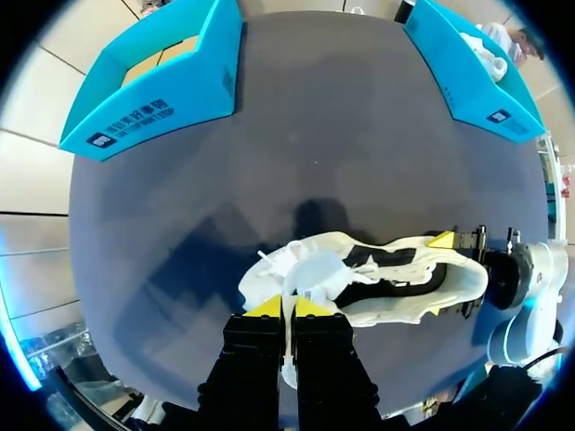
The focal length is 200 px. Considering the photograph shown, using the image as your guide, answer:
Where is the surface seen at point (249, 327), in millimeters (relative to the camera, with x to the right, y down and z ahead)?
(-18, 52, 80)

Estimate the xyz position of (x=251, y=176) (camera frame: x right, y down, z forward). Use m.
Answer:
(-0.050, -0.053, 0.265)

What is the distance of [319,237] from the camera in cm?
24.3

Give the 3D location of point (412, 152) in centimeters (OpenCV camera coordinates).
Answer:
(19.5, -9.9, 25.1)

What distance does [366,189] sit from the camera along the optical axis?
0.254 m

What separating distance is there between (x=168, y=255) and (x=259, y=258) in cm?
15.4

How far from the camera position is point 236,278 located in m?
0.262

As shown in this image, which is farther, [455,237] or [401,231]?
[401,231]

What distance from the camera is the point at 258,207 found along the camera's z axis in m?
0.263

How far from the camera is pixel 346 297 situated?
0.202 m

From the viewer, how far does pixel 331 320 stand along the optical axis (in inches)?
3.25

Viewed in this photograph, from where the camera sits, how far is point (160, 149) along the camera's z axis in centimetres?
27.8

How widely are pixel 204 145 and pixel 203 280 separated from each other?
207mm

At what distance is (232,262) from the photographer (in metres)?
0.263

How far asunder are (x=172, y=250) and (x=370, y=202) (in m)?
0.306

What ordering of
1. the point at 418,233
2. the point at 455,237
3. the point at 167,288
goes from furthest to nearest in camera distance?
the point at 167,288, the point at 418,233, the point at 455,237

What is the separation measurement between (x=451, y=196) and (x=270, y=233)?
304 millimetres

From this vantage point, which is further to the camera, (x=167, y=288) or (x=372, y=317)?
(x=167, y=288)

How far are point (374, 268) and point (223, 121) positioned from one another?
11.48 inches

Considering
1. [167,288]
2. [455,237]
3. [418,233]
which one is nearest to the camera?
[455,237]

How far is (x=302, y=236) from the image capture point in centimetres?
25.8

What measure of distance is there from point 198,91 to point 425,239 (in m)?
0.370
